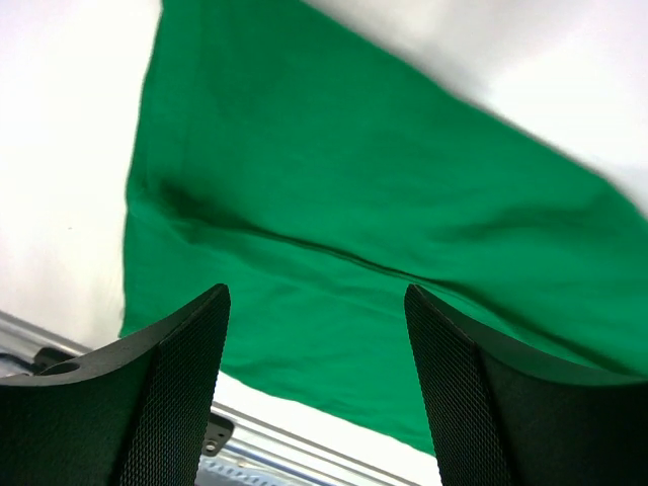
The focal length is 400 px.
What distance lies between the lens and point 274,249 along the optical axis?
252mm

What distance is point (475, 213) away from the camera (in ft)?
0.743

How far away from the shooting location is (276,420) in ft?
1.285

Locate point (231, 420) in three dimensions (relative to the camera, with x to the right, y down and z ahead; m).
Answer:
(-0.096, 0.179, 0.404)

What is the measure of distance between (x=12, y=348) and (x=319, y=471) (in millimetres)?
336

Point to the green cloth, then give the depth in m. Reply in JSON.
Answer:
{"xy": [354, 203], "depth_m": 0.235}

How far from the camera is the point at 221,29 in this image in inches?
7.49

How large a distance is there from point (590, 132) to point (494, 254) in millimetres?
81

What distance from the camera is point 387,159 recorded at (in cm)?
21.7

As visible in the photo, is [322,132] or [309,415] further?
[309,415]

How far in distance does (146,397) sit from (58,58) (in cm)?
21.9

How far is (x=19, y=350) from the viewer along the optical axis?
37.7 cm

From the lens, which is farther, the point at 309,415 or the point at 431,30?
the point at 309,415

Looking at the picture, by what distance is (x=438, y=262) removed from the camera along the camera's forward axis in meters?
0.249

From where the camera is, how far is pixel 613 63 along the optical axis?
0.597 ft

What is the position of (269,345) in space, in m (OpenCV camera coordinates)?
(-0.045, 0.081, 0.322)

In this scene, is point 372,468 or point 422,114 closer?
point 422,114

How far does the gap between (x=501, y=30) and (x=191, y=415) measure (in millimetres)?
200
